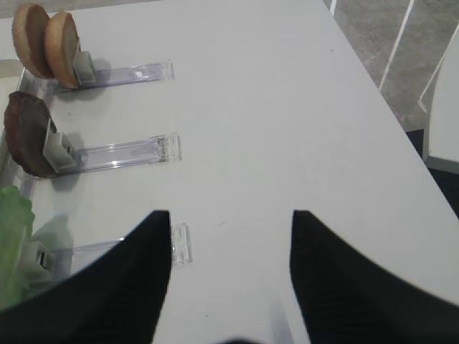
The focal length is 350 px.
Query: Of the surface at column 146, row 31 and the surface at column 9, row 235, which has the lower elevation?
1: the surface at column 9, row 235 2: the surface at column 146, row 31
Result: 2
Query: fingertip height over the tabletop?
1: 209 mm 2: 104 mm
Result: 1
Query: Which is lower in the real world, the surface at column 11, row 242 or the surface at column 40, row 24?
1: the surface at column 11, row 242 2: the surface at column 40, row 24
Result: 1
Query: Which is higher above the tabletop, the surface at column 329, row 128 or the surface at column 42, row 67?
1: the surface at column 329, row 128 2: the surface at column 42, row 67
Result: 2
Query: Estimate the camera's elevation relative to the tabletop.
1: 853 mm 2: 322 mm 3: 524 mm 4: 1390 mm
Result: 2
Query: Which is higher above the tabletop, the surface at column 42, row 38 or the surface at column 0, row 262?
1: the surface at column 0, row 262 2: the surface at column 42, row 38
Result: 2
